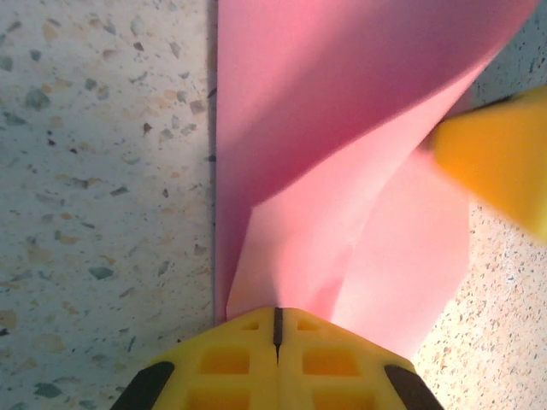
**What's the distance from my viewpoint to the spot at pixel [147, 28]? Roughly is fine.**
approximately 6 centimeters

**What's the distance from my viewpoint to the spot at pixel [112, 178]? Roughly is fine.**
approximately 7 centimeters

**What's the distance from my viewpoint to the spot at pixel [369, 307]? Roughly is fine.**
approximately 11 centimeters

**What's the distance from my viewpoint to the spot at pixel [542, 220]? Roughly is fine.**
approximately 8 centimeters

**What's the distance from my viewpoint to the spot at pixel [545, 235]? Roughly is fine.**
approximately 8 centimeters

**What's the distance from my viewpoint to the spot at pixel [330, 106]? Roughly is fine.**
approximately 9 centimeters

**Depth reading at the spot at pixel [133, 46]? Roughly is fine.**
approximately 6 centimeters

